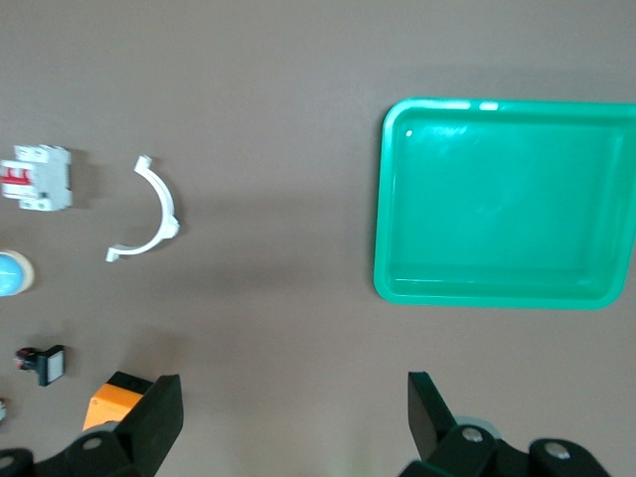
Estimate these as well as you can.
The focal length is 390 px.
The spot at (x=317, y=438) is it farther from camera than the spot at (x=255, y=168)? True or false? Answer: true
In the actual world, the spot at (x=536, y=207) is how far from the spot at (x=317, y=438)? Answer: 46.8 cm
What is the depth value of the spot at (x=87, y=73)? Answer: 48.2 cm
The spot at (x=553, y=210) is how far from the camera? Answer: 50.9 cm
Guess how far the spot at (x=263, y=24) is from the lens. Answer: 46.5 cm
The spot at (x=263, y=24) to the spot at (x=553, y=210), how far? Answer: 44.2 cm
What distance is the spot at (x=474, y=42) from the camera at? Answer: 46.4 cm
